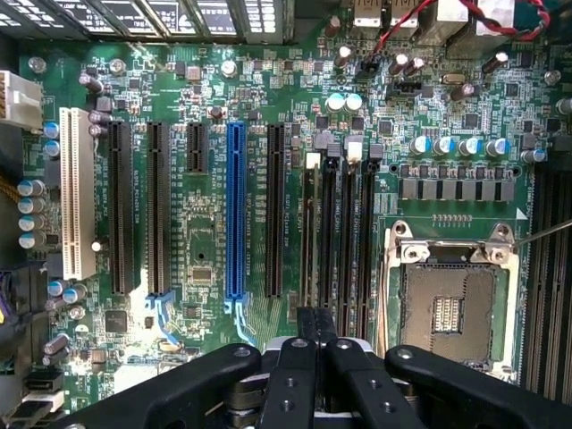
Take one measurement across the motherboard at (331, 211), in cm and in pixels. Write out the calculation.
Actual size ≈ 26.6 cm
Opposite edges: (29, 227), (532, 201)
Apparent size = √((532 - 29)² + (227 - 201)²) = 504 px
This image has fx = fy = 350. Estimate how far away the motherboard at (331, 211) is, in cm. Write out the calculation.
Depth = focal length · actual size / apparent size = 350 · 26.6 / 504 = 18.5 cm
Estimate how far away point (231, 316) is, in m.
0.192
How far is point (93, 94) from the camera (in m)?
0.182
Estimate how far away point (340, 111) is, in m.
0.183
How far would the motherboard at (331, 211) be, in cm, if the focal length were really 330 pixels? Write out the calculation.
Depth = focal length · actual size / apparent size = 330 · 26.6 / 504 = 17.4 cm
